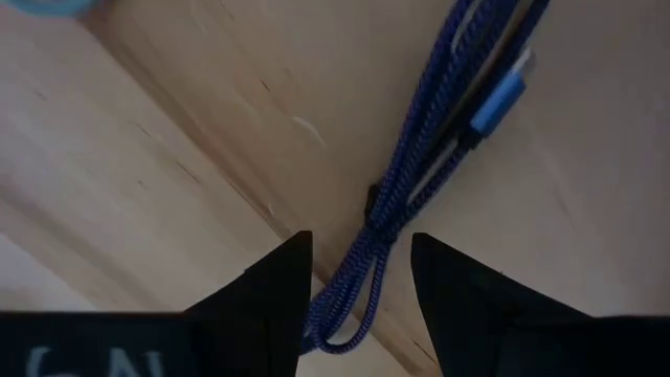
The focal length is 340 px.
**Question:** What's the camera's distance to the spot at pixel column 284, row 319 (centimetres)? Leave out the unit.
**Answer:** 6.9

**Question:** Which sits in front relative to the camera, the spot at pixel column 142, row 177 or the spot at pixel column 558, row 82?
**Answer:** spot at pixel column 558, row 82

**Question:** Range to the spot at pixel column 34, row 162 (centimetres)? Leave out the unit.
**Answer:** 12.0

**Question:** Is distance camera to the spot at pixel column 106, row 159 smaller than 20 centimeters? (yes/no)
**Answer:** Yes

**Question:** Next, the distance between the spot at pixel column 106, row 159 and the spot at pixel column 142, row 177. I need it in centimetres. Leave out the unit.
**Answer:** 1.4

**Question:** For the log: distance between the spot at pixel column 558, row 82 and the spot at pixel column 284, row 319 (centimetres)? Leave out the unit.
**Answer:** 10.0

